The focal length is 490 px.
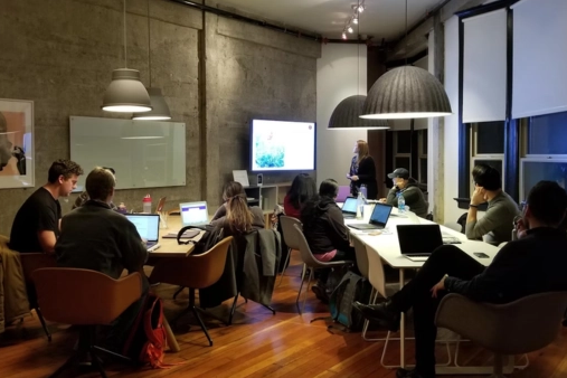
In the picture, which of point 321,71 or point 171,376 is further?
point 321,71

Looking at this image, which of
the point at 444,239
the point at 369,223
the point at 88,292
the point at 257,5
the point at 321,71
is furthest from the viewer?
the point at 321,71

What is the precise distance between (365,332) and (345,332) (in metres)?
0.19

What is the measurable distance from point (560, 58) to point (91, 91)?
17.2 ft

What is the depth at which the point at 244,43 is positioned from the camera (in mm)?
7838

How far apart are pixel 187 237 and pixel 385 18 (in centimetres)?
576

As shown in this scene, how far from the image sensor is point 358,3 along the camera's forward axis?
733 cm

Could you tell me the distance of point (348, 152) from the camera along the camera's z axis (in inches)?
373

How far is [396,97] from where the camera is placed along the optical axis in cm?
347

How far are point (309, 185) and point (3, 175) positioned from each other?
133 inches

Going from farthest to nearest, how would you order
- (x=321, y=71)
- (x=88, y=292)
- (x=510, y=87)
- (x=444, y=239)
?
1. (x=321, y=71)
2. (x=510, y=87)
3. (x=444, y=239)
4. (x=88, y=292)

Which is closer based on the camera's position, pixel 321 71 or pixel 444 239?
pixel 444 239

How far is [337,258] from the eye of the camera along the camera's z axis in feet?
14.9

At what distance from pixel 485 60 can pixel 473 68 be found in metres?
0.23

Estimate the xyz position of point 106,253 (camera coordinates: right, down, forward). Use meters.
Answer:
(-1.09, 0.39, 3.00)

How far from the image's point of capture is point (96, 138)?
607 centimetres

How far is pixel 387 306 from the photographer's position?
3.19 m

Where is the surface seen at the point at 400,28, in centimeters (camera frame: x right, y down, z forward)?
(210, -288, 884)

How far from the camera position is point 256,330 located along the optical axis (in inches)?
163

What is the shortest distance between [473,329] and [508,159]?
4.03 m

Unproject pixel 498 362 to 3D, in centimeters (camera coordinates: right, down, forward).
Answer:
(121, 98, 285)

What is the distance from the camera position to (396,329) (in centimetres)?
334

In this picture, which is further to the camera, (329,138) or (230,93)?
(329,138)
